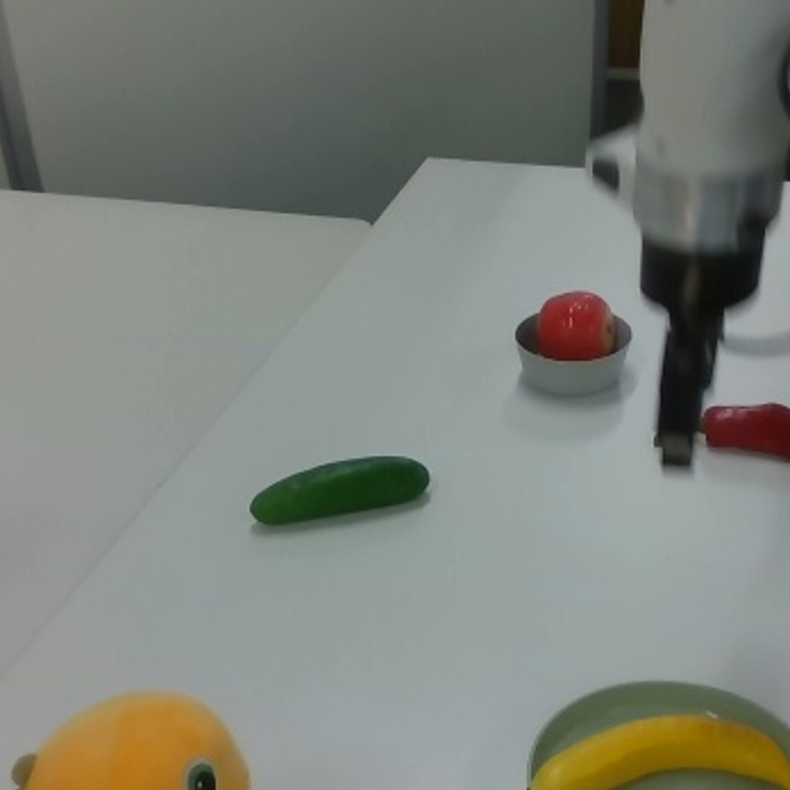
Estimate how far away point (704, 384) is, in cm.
89.2
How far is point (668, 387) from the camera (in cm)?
86.5
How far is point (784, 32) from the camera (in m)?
0.746
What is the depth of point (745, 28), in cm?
73.6
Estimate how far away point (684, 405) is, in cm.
86.8
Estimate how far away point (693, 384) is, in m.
0.859
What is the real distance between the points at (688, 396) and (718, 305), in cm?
5.8
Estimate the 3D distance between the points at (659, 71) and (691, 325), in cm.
16.5
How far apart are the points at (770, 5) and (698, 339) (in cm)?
21.0
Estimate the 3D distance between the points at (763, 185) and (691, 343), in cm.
10.9
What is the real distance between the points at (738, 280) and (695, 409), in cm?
8.3
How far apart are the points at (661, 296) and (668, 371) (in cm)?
4.9
